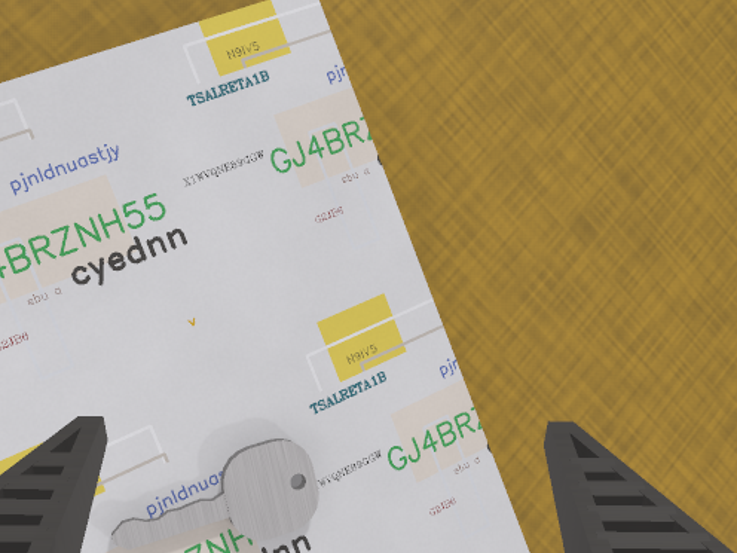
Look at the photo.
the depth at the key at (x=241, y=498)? It's roughly 21.9 centimetres from the lens.
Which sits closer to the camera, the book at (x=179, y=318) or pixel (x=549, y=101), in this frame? Pretty sure it's the book at (x=179, y=318).
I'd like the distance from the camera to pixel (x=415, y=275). Its depth is about 24.0 centimetres.
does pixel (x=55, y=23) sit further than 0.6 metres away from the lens no
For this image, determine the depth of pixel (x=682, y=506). Around 29.3 centimetres.
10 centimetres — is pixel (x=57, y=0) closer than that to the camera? no
